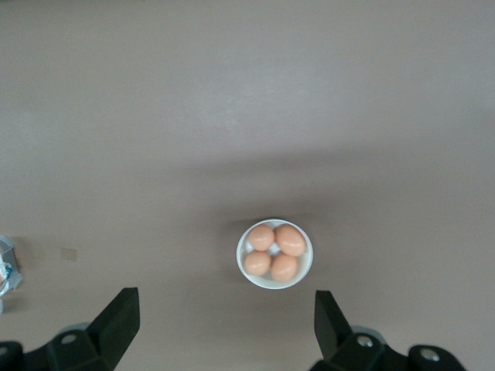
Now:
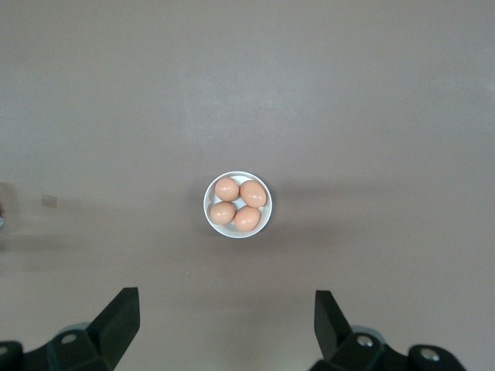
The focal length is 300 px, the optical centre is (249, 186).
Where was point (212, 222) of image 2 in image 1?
[246, 274]
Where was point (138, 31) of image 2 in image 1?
[155, 68]
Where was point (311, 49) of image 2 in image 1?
[347, 80]
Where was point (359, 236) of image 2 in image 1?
[404, 277]
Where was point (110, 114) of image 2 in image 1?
[128, 160]
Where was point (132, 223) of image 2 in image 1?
[159, 273]
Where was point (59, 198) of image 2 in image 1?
[79, 250]
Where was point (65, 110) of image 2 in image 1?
[80, 158]
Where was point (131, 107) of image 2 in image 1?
[152, 151]
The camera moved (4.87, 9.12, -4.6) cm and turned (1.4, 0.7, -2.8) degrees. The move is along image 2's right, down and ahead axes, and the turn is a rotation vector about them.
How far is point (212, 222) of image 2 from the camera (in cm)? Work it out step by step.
Match in image 1: (246, 274)
Lens distortion: small
Corrected for the turn = (246, 274) rotated by (-1.4, -0.7, 2.8) degrees = (238, 282)
Parallax in y = 282 - 222 = 60 px
Pixels from centre = 282 - 186 = 96 px
Depth = (focal length · move down - pixels from centre · move ahead) / parallax = (300 · 9.12 - 96 · (-4.6)) / 60 = (2736 - (-441.6)) / 60 = 3177.6 / 60 = 53.0 cm
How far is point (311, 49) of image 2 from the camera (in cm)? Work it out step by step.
Match in image 1: (347, 80)
Lens distortion: small
Corrected for the turn = (347, 80) rotated by (-1.4, -0.7, 2.8) degrees = (347, 93)
Parallax in y = 93 - 49 = 44 px
Pixels from centre = 93 - 186 = -93 px
Depth = (focal length · move down - pixels from centre · move ahead) / parallax = (300 · 9.12 - (-93) · (-4.6)) / 44 = (2736 - 427.8) / 44 = 2308.2 / 44 = 52.5 cm
